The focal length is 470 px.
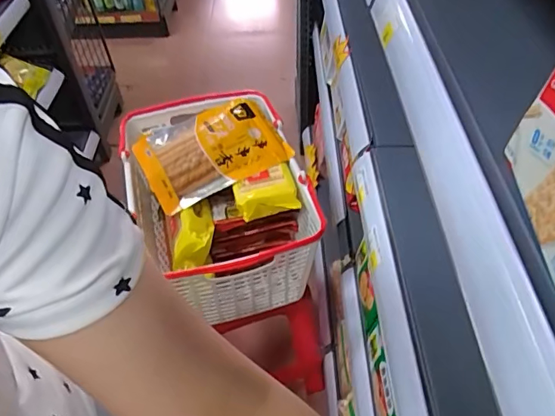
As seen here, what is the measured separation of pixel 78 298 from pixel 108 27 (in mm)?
2223

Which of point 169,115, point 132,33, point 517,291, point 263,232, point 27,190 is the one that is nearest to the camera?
point 27,190

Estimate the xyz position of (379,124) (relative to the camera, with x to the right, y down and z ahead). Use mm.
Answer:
(274, -225, 1259)

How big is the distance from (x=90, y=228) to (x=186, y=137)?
642 millimetres

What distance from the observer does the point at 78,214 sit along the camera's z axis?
209 millimetres

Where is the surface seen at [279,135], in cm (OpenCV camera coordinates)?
(0.3, -13.3, 86.5)

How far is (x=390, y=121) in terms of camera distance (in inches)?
48.74

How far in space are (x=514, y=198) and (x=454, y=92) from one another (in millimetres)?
112

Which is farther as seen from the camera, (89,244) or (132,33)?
(132,33)

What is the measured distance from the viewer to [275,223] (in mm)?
847

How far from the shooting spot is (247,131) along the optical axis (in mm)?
846

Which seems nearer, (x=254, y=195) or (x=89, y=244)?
(x=89, y=244)

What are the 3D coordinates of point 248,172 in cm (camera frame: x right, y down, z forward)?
(-5.1, -6.2, 82.6)

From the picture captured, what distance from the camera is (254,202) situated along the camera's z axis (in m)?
0.773

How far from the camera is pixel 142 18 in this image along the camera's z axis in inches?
82.82

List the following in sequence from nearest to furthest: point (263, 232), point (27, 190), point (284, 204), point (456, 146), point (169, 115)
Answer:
point (27, 190)
point (456, 146)
point (284, 204)
point (263, 232)
point (169, 115)

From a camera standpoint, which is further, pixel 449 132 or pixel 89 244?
pixel 449 132

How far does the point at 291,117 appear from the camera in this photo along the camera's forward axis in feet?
6.234

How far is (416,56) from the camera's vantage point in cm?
42.2

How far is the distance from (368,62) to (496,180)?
35.66 inches

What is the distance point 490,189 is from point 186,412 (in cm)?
22.7

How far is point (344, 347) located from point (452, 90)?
0.814 metres

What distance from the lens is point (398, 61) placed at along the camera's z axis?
0.444 m
